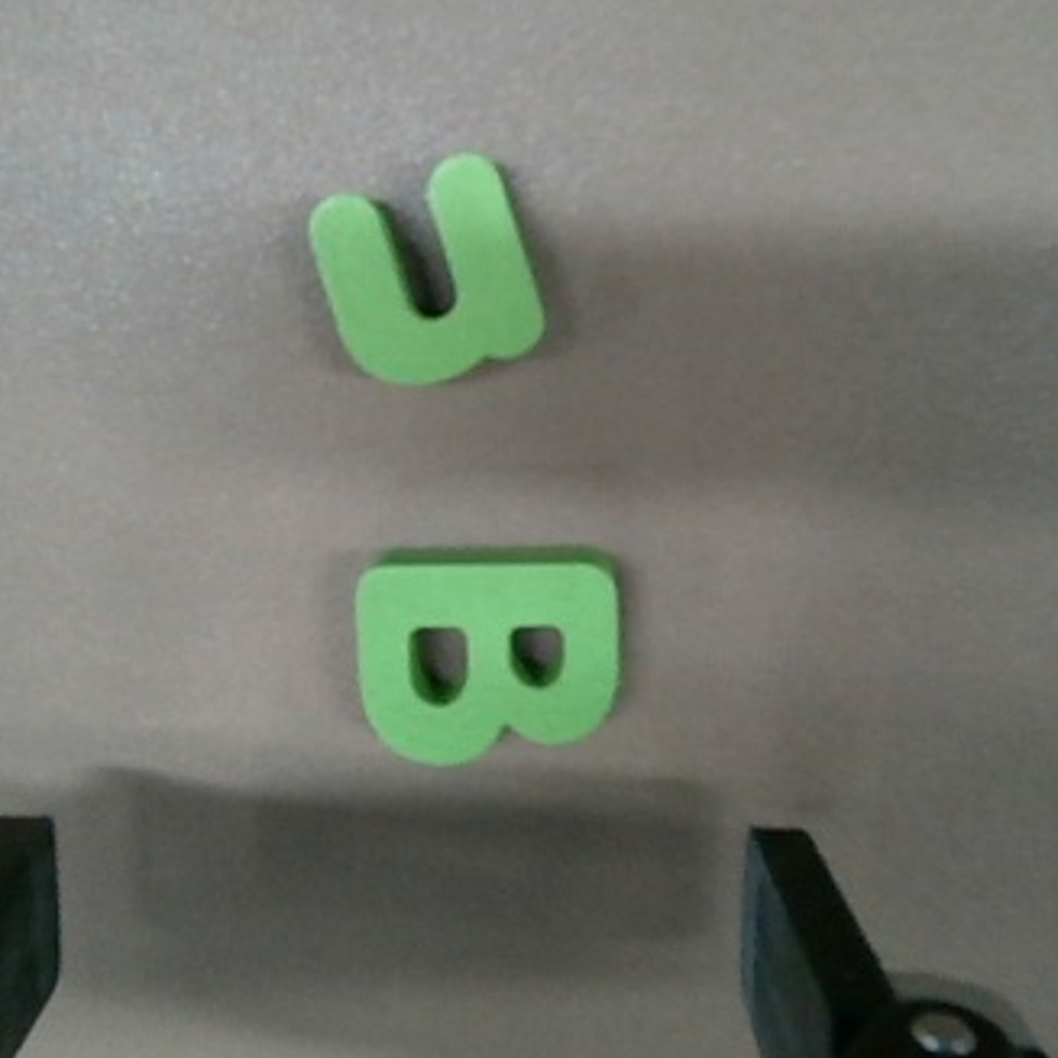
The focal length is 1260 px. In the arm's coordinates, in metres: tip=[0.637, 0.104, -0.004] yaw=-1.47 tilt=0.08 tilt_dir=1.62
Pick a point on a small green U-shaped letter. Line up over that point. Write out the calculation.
Small green U-shaped letter: pixel (493, 321)
Going straight down, the gripper lands at: (400, 892)
Error right in the picture ≈ 0.014 m
Error up in the picture ≈ 0.074 m
Picture right, in the arm's axes = (cos(yaw), sin(yaw)) = (cos(-1.47), sin(-1.47)) = (0.101, -0.995)
Picture up, in the arm's axes = (-sin(yaw), cos(yaw)) = (0.995, 0.101)
Move = error right · picture right + error up · picture up = 0.014 · (0.101, -0.995) + 0.074 · (0.995, 0.101) = (0.075, -0.006) m
Target = tip + move = (0.637, 0.104) + (0.075, -0.006) = (0.712, 0.098) m
Length of the move = √(0.075² + (-0.006)²) = 0.075 m
Already lined up (within 0.02 m)? 0.075 ≥ 0.02, so no
